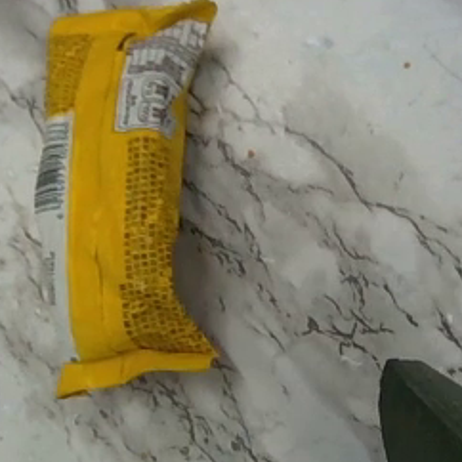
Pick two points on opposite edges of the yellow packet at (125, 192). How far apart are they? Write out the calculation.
Actual span: about 11.7 cm
Edges: (125, 10), (125, 380)
Apparent span = 380 - 10 = 370 px
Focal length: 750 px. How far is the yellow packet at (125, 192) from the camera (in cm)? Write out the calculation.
Depth = focal length * actual span / apparent span = 750 * 11.7 / 370 = 23.7 cm
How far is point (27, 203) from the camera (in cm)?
25.7
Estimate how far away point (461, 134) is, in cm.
22.6
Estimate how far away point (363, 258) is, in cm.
23.0
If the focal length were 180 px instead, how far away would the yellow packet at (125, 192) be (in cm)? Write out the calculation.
Depth = focal length * actual span / apparent span = 180 * 11.7 / 370 = 5.7 cm
